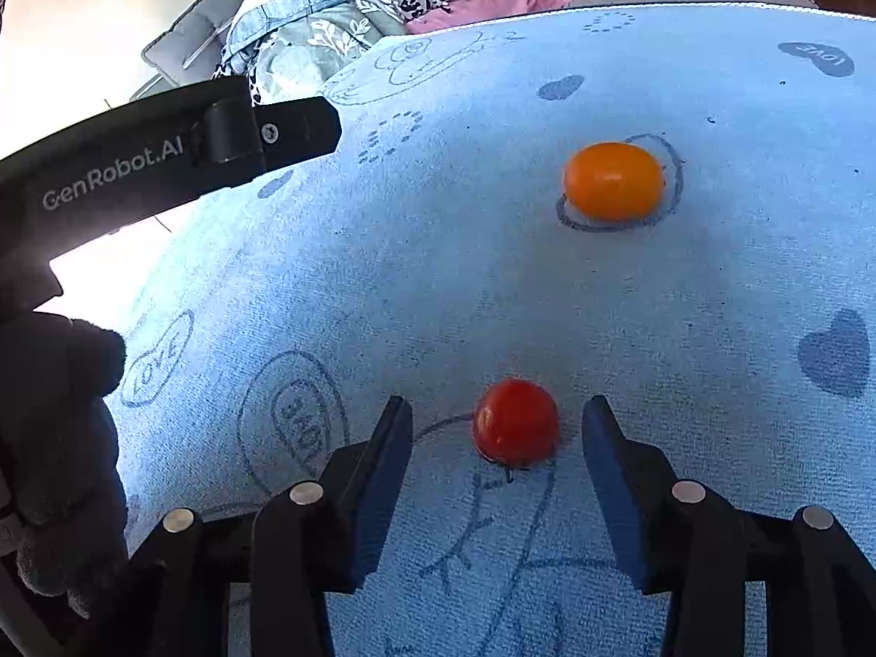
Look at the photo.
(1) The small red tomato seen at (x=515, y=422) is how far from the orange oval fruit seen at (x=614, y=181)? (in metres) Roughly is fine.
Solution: Around 0.11 metres.
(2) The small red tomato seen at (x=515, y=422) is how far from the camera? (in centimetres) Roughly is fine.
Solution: It's about 13 centimetres away.
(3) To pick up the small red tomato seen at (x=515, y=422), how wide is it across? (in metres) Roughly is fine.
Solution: The small red tomato seen at (x=515, y=422): about 0.03 metres.
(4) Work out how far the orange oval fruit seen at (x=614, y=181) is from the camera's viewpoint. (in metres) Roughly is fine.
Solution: The camera is 0.18 metres from the orange oval fruit seen at (x=614, y=181).
